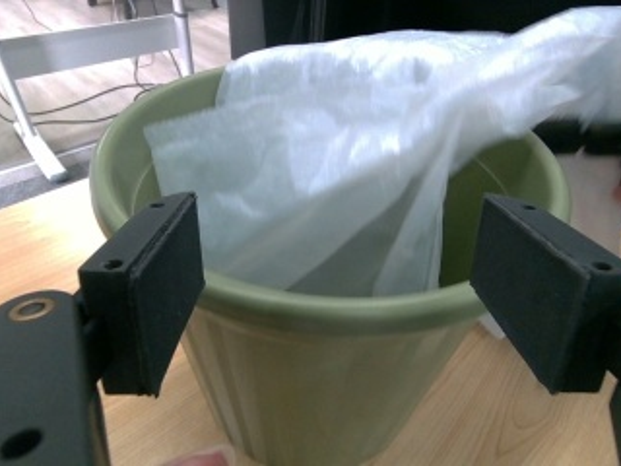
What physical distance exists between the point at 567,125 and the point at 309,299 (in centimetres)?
21.0

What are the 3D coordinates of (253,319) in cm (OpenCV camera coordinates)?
(-1.8, 2.7, 13.4)

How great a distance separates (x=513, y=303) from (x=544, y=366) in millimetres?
15

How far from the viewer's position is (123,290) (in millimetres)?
71

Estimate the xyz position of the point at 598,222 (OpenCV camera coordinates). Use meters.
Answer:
(0.191, -0.007, 0.275)

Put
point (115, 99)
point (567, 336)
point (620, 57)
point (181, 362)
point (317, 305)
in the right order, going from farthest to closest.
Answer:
point (115, 99) → point (181, 362) → point (620, 57) → point (317, 305) → point (567, 336)

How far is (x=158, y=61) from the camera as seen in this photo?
2392 mm

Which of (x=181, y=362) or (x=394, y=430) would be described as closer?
(x=394, y=430)

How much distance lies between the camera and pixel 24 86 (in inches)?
83.41

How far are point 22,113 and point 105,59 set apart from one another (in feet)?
1.31

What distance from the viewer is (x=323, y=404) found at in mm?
190

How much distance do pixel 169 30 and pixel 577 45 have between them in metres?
2.00

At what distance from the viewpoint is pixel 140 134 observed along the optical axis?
0.22 metres

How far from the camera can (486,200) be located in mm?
104

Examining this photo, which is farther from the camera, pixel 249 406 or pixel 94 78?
pixel 94 78

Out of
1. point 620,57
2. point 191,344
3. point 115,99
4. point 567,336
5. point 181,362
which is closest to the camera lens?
point 567,336

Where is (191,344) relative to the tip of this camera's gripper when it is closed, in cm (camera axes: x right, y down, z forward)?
(-6.1, 5.7, 8.9)

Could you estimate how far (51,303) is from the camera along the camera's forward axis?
0.232 feet

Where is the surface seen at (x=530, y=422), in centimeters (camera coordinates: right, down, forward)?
(16.1, 13.9, 30.5)

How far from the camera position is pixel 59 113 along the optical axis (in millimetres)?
1924

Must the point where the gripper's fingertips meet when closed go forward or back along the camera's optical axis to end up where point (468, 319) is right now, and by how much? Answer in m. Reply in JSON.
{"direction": "forward", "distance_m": 0.030}

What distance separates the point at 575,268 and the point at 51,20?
12.003 feet

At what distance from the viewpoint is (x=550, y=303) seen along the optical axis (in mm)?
81

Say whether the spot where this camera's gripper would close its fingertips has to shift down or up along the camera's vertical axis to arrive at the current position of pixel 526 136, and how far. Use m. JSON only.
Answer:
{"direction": "up", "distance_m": 0.046}

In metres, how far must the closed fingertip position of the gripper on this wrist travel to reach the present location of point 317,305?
0.03

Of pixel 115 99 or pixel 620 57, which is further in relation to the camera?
pixel 115 99

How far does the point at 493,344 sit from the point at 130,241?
346 millimetres
